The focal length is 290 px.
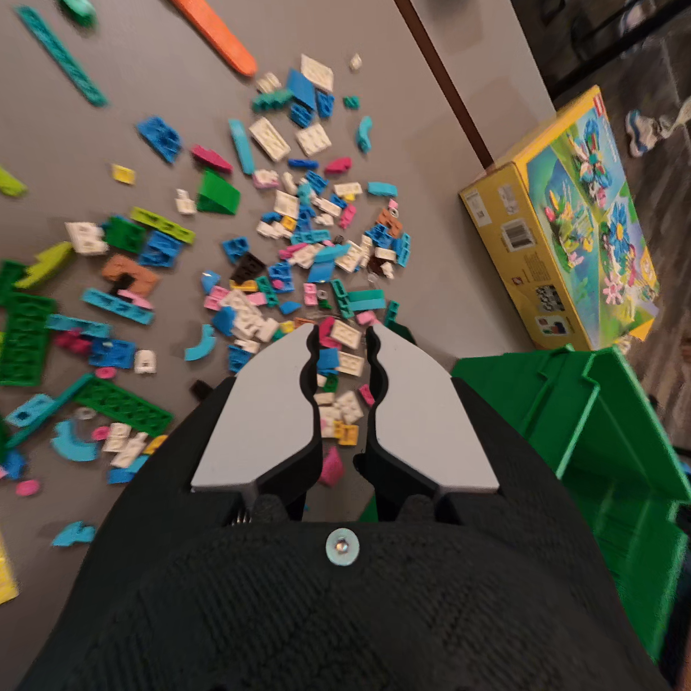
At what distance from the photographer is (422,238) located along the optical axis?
283 millimetres

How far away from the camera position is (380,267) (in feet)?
0.838

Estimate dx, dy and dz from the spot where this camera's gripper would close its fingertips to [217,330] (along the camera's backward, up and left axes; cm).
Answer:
(-5.6, 0.2, 8.8)

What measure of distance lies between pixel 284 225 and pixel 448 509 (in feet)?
0.686

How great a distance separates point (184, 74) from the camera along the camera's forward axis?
18.9cm

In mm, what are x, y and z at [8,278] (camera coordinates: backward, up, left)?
(-151, 35, 175)

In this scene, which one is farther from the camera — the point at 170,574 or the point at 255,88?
the point at 255,88

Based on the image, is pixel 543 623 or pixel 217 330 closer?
pixel 543 623

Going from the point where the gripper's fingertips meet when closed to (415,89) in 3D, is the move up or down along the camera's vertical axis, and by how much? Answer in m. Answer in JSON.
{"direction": "up", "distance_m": 0.236}

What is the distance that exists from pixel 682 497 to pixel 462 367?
0.730ft

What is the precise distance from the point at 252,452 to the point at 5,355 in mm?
175

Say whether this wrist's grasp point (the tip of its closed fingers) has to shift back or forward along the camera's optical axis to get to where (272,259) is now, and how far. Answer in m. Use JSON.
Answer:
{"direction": "forward", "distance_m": 0.073}

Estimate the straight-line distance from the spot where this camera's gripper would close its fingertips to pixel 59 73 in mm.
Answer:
215

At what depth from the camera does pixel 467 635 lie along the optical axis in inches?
1.60

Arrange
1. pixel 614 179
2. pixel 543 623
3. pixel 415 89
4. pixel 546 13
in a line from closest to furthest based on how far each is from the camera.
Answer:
pixel 543 623, pixel 415 89, pixel 614 179, pixel 546 13

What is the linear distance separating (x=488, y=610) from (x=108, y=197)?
0.798ft

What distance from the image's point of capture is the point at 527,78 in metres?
0.354

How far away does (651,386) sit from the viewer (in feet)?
7.185

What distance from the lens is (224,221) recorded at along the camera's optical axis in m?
0.202

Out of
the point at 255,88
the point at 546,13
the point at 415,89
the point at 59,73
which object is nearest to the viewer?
the point at 59,73

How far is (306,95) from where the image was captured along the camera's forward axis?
0.725 feet

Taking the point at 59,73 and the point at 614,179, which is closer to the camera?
the point at 59,73

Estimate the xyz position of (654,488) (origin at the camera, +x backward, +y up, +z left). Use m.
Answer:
(-0.277, -0.137, -0.296)

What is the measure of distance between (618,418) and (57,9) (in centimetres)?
46.1

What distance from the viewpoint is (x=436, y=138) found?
0.948 feet

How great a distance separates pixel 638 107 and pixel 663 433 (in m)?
3.131

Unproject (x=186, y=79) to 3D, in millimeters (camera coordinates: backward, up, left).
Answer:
(-190, 174, 104)
